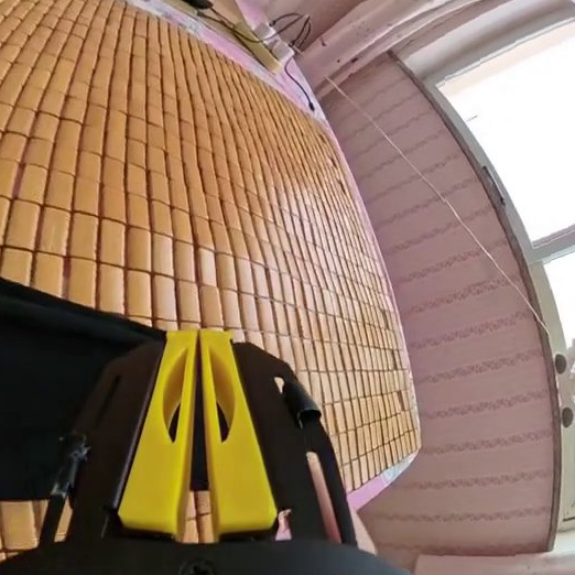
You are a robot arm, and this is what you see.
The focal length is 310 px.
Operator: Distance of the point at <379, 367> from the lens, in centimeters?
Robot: Around 56.8 centimeters.
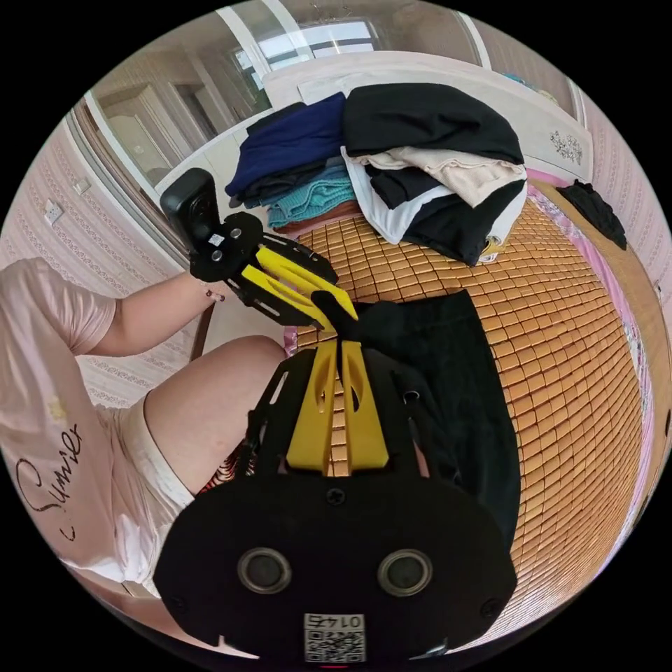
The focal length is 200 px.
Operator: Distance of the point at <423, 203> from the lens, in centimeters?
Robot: Around 25.2 centimeters.
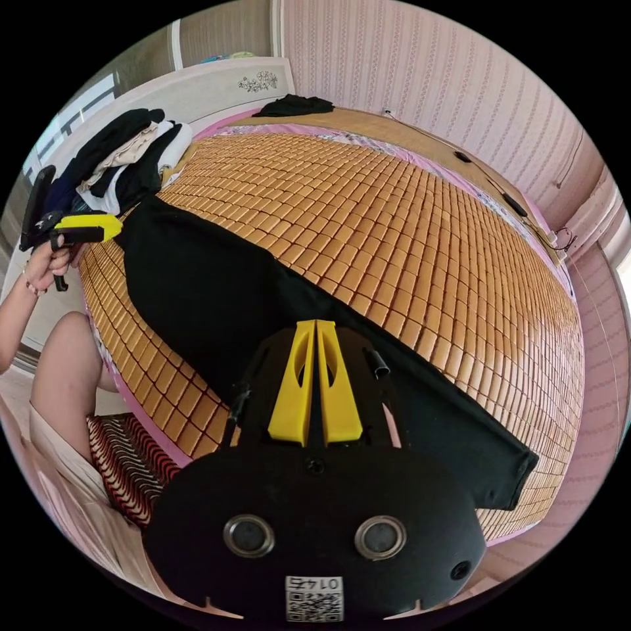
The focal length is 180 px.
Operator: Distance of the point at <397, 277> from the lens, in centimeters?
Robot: Around 26.1 centimeters.
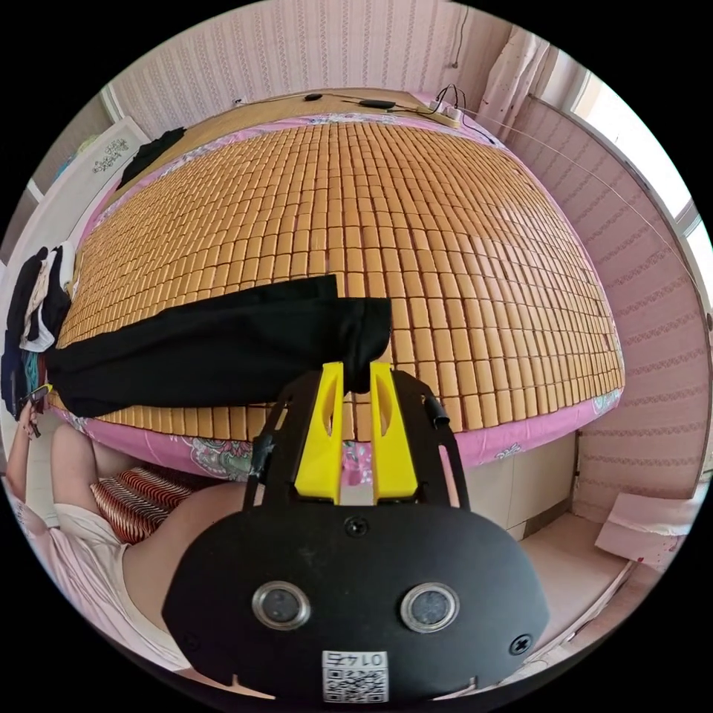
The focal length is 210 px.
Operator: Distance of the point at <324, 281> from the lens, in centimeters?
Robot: Around 25.7 centimeters.
